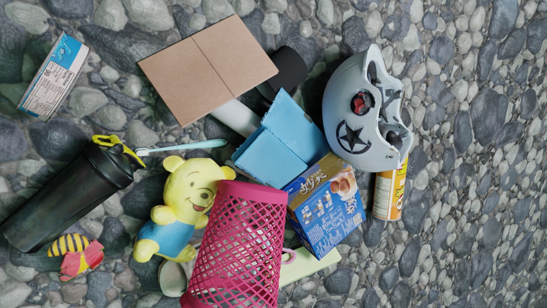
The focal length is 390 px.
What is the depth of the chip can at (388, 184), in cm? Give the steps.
Edges: (407, 155), (399, 219)
Physical size across the view ≈ 16.5 cm
Size in the image = √((407 − 399)² + (219 − 155)²) = 64 px
Depth = focal length × physical size ÷ size in the image = 390 × 16.5 ÷ 64 = 100.5 cm
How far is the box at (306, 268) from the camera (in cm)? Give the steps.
Edges: (278, 281), (340, 254)
Physical size across the view ≈ 16.1 cm
Size in the image = √((340 − 278)² + (281 − 254)²) = 68 px
Depth = focal length × physical size ÷ size in the image = 390 × 16.1 ÷ 68 = 92.3 cm
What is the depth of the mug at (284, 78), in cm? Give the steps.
Edges: (298, 52), (265, 98)
Physical size across the view ≈ 11.4 cm
Size in the image = √((298 − 265)² + (98 − 52)²) = 57 px
Depth = focal length × physical size ÷ size in the image = 390 × 11.4 ÷ 57 = 78.0 cm
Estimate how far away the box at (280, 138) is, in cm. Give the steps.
Edges: (302, 108), (252, 178)
Physical size across the view ≈ 17.5 cm
Size in the image = √((302 − 252)² + (178 − 108)²) = 86 px
Depth = focal length × physical size ÷ size in the image = 390 × 17.5 ÷ 86 = 79.4 cm
